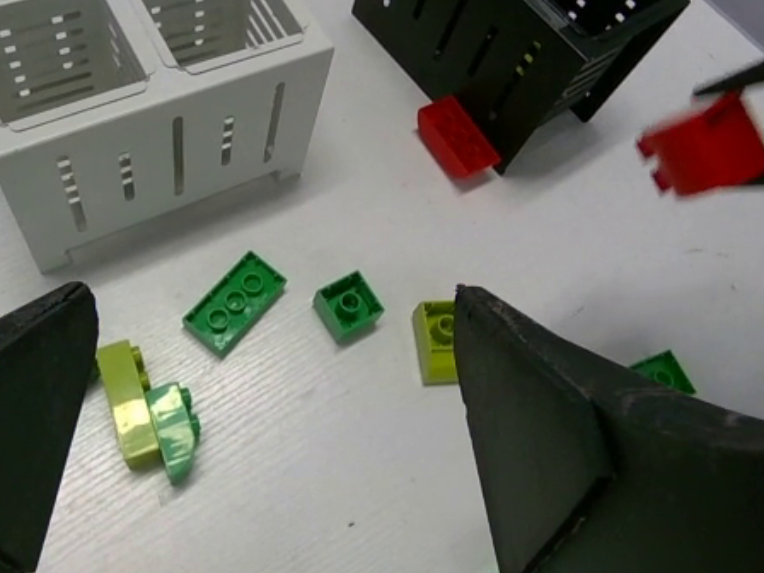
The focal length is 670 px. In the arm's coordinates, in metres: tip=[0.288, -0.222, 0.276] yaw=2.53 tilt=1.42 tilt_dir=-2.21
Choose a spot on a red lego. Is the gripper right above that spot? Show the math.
Red lego: at (708, 149)
Spot straight below the gripper: (211, 491)
Error right in the image ≈ 0.183 m
Error up in the image ≈ 0.104 m
Image right, in the arm's axes = (cos(yaw), sin(yaw)) = (cos(2.53), sin(2.53)) = (-0.819, 0.574)
Image up, in the arm's axes = (-sin(yaw), cos(yaw)) = (-0.574, -0.819)
Move = error right × image right + error up × image up = 0.183 × (-0.819, 0.574) + 0.104 × (-0.574, -0.819) = (-0.210, 0.020) m
New position = tip + move = (0.288, -0.222) + (-0.210, 0.020) = (0.078, -0.202) m
Distance to move = √((-0.210)² + 0.020²) = 0.211 m
Lined up (within 0.02 m)? 0.211 ≥ 0.02, so no
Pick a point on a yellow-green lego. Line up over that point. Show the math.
Yellow-green lego: at (432, 319)
Spot straight below the gripper: (211, 491)
Error right in the image ≈ 0.133 m
Error up in the image ≈ 0.105 m
Image right, in the arm's axes = (cos(yaw), sin(yaw)) = (cos(2.53), sin(2.53)) = (-0.819, 0.574)
Image up, in the arm's axes = (-sin(yaw), cos(yaw)) = (-0.574, -0.819)
Move = error right × image right + error up × image up = 0.133 × (-0.819, 0.574) + 0.105 × (-0.574, -0.819) = (-0.169, -0.010) m
New position = tip + move = (0.288, -0.222) + (-0.169, -0.010) = (0.119, -0.232) m
Distance to move = √((-0.169)² + (-0.010)²) = 0.169 m
Lined up to begin with (within 0.02 m)? 0.169 ≥ 0.02, so no
